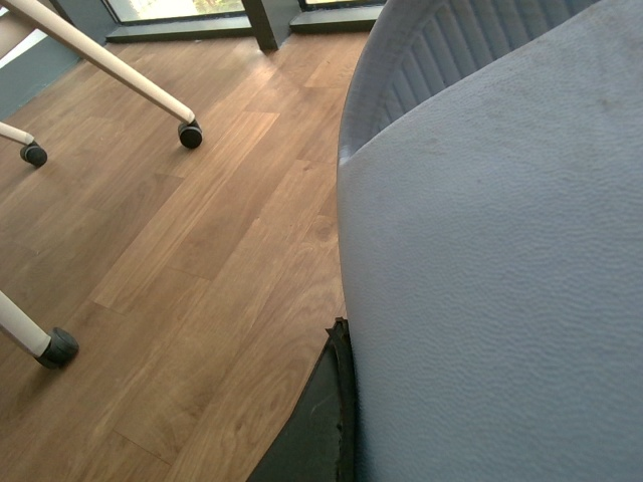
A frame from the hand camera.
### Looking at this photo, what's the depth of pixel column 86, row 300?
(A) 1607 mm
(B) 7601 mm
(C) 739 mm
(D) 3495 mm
(C)

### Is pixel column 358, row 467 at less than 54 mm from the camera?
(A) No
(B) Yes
(A)

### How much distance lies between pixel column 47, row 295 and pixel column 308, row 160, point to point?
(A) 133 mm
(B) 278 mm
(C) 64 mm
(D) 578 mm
(D)

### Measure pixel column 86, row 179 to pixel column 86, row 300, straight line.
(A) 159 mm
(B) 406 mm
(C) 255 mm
(B)

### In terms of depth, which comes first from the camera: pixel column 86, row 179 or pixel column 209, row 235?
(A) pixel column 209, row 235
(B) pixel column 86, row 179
(A)

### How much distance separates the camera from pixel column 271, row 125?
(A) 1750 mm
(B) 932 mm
(B)

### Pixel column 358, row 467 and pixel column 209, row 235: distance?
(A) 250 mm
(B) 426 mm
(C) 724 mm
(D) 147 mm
(C)

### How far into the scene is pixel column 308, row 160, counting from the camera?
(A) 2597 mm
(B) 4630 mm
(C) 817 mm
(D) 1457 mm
(C)

